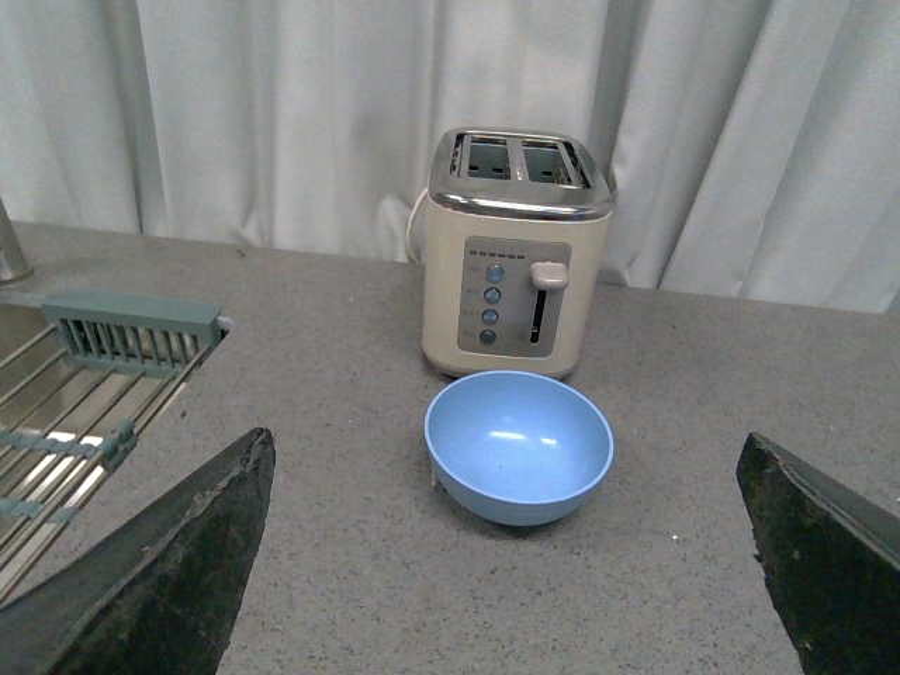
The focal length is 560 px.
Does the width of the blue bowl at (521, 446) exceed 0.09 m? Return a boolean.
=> true
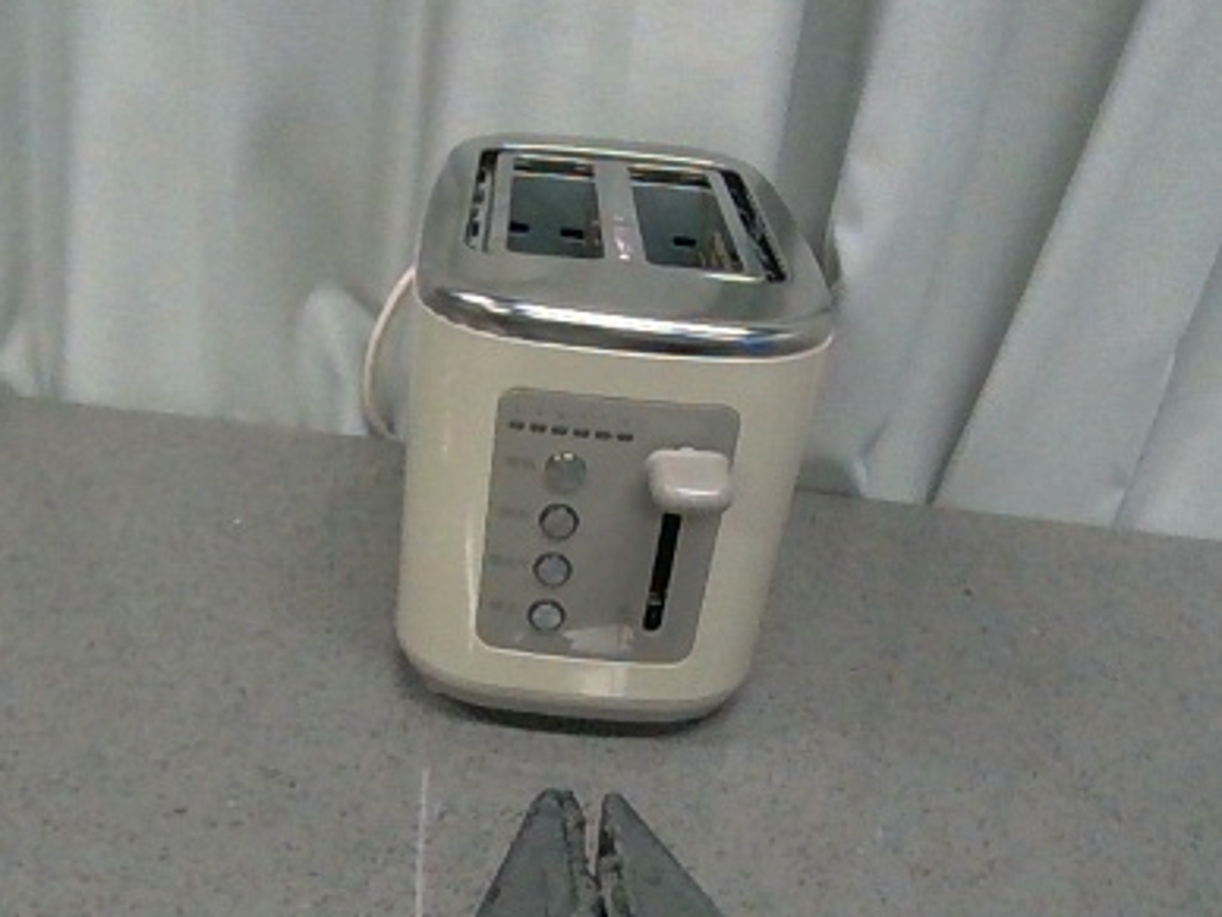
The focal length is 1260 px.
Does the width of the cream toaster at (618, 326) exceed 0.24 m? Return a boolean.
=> false
